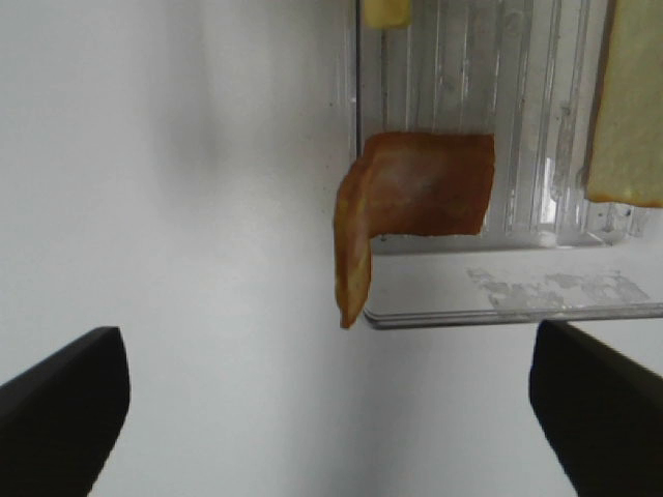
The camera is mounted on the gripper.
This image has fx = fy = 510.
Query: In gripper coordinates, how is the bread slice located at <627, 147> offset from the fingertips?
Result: right 4.4 inches; up 1.3 inches; forward 3.3 inches
